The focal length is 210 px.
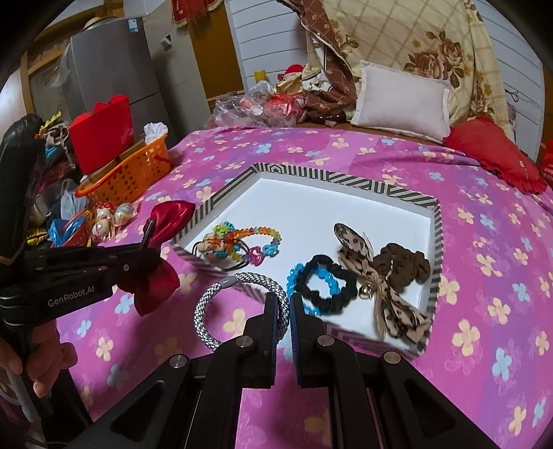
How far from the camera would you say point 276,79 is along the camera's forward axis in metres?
0.925

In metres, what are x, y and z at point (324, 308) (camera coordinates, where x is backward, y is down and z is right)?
(-0.194, 0.060, 0.044)

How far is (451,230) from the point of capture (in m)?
0.243

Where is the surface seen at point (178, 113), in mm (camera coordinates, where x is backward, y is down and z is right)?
(-1387, -1103, -830)

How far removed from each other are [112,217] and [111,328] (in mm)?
298

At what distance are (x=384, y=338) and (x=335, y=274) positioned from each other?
0.281 ft

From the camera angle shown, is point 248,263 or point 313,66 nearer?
point 248,263

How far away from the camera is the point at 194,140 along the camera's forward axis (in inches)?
27.28

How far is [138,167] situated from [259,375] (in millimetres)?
621

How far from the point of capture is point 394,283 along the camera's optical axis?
17.9 centimetres

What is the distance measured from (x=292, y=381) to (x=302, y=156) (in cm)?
45.3

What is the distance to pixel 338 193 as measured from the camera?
1.093ft

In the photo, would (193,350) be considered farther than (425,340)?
Yes

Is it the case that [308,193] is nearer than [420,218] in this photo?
No

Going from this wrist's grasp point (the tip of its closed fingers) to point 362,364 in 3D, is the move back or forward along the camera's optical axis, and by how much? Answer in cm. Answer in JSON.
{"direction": "back", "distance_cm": 6.5}

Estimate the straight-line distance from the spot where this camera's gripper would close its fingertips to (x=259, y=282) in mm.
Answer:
20

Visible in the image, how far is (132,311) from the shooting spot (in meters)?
0.239

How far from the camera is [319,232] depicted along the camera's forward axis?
282 mm

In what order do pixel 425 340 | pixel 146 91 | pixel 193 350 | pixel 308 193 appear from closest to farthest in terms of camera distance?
pixel 425 340
pixel 193 350
pixel 308 193
pixel 146 91

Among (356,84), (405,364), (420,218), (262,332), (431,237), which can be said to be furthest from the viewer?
(356,84)

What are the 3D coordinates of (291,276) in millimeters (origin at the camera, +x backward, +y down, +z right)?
(-232, 34, 15)

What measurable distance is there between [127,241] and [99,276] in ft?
1.112

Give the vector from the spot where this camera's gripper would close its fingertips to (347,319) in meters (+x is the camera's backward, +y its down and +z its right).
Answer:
(-0.064, 0.036, 0.067)

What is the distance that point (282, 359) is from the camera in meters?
0.178

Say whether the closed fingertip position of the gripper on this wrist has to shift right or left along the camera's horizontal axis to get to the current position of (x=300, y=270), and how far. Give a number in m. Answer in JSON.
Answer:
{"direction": "right", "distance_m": 0.023}

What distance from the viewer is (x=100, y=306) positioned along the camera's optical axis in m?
0.250

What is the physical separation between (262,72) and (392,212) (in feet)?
3.695
